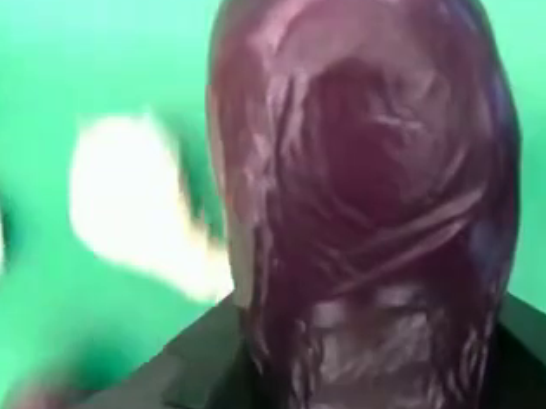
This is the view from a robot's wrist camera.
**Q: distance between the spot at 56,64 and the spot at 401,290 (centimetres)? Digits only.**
20.7

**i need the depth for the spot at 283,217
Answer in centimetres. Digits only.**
6.7

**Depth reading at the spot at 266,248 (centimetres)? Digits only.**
7.0

